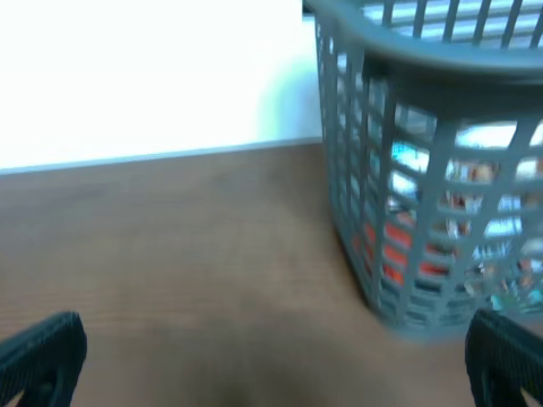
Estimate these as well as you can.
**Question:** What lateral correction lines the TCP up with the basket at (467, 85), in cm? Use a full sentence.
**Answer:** The left-right offset of the basket at (467, 85) with respect to the end effector is 9.2 cm right.

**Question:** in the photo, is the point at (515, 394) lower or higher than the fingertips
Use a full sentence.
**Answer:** The point at (515, 394) is lower in the photo.

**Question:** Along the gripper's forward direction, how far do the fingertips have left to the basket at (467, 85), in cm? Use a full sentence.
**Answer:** For the fingertips to be even with the basket at (467, 85), the arm must advance 9.5 cm.

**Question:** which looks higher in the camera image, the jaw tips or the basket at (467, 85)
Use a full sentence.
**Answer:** The basket at (467, 85) is higher in the camera image.

